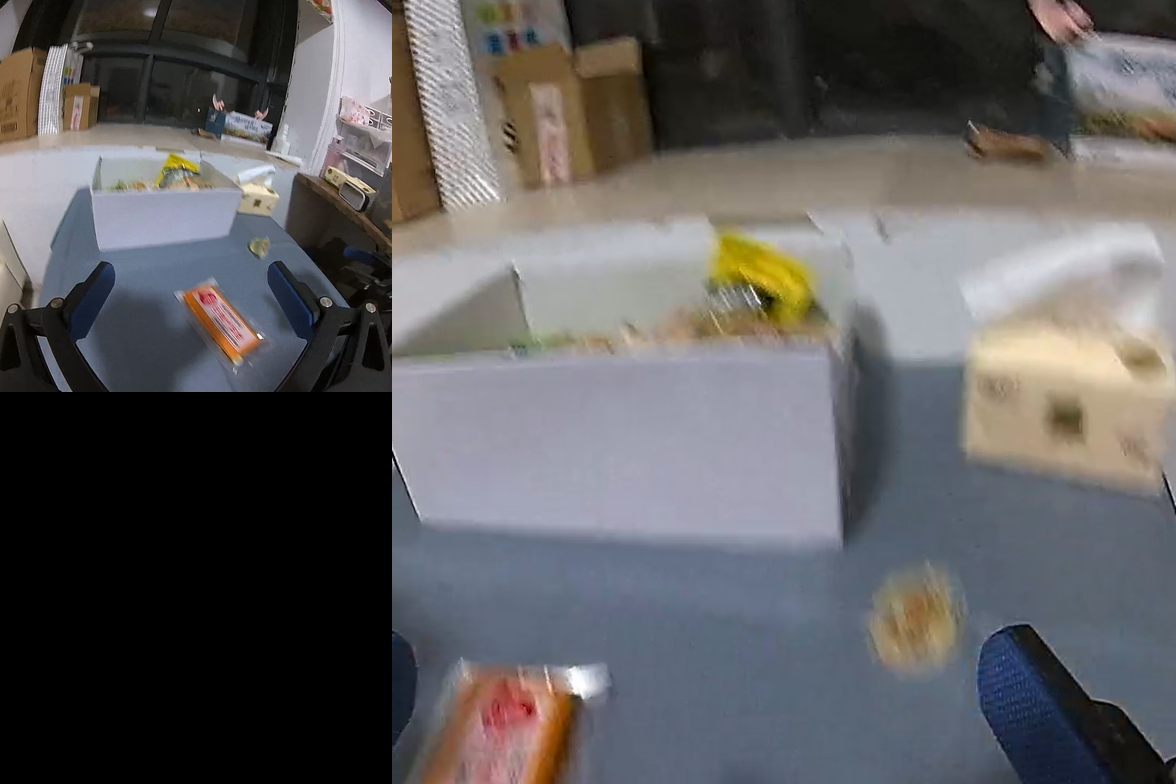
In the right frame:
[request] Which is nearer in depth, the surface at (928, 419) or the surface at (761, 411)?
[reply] The surface at (761, 411) is closest.
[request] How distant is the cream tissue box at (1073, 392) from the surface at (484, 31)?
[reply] Estimated: 35.7 in.
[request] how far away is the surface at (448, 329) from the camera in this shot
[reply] 17.4 in, roughly.
